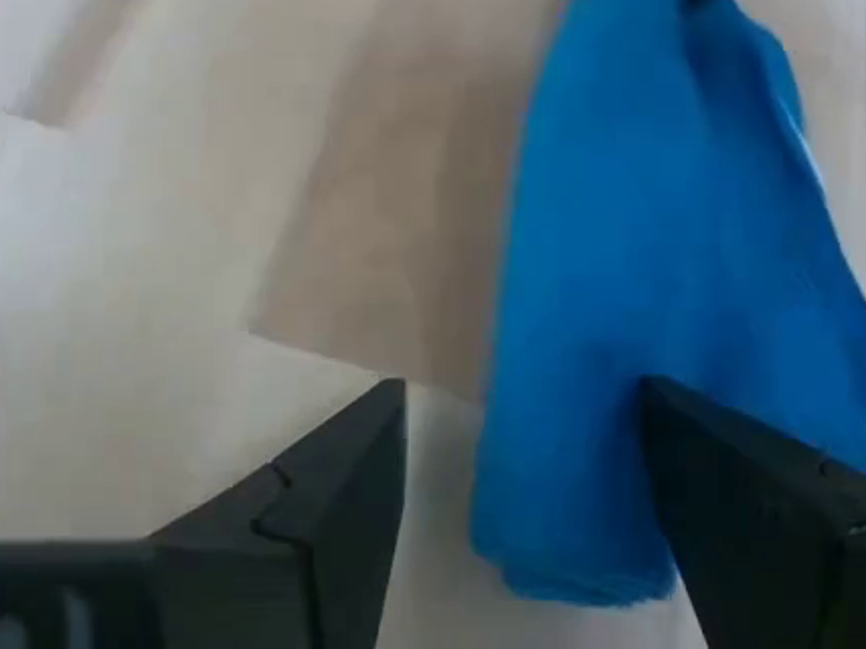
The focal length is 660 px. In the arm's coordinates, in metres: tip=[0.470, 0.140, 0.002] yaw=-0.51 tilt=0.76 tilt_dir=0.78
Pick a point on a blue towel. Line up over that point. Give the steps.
Blue towel: at (676, 273)
Where the gripper would land: (511, 402)
Gap right in the picture ~ 0.033 m
Gap up in the picture ~ 0.027 m
Picture right, in the arm's axes = (cos(yaw), sin(yaw)) = (cos(-0.51), sin(-0.51)) = (0.873, -0.488)
Picture up, in the arm's axes = (-sin(yaw), cos(yaw)) = (0.488, 0.873)
Move = gap right * picture right + gap up * picture up = 0.033 * (0.873, -0.488) + 0.027 * (0.488, 0.873) = (0.042, 0.007) m
Goal = tip + move = (0.470, 0.140) + (0.042, 0.007) = (0.512, 0.147) m
Length of the move = sqrt(0.042**2 + 0.007**2) = 0.043 m
Lined up before moving (within 0.02 m)? 0.043 >= 0.02, so no
